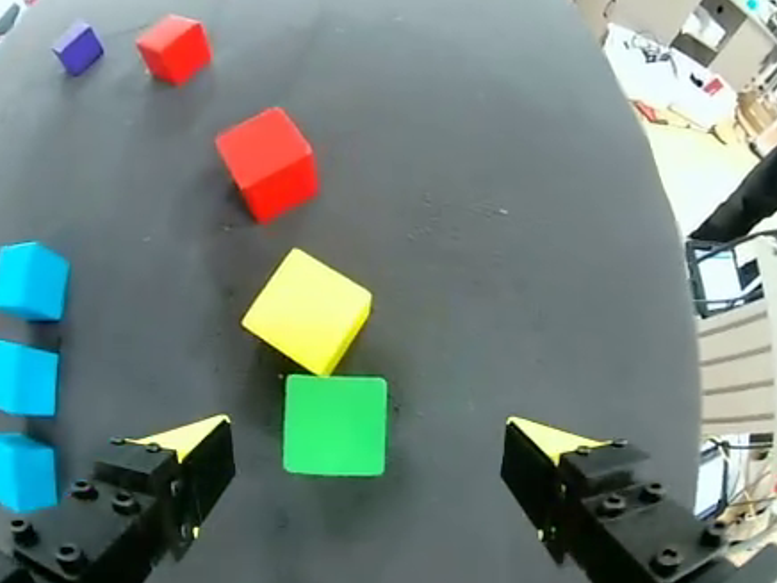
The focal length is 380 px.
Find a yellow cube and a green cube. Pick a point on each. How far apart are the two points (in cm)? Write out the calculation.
Yellow cube: pixel (307, 312), depth ≈ 11.4 cm
Green cube: pixel (335, 412), depth ≈ 10.6 cm
Difference across the image ≈ 3.0 cm
Depth difference = 11.4 - 10.6 = 0.8 cm
Straight-line distance = √(difference across the image² + depth difference²) = √(3.0² + 0.8²) = 3.1 cm
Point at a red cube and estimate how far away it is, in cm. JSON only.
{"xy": [268, 154], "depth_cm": 13.0}
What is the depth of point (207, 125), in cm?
17.1
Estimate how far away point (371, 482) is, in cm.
12.7
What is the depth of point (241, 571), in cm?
11.2
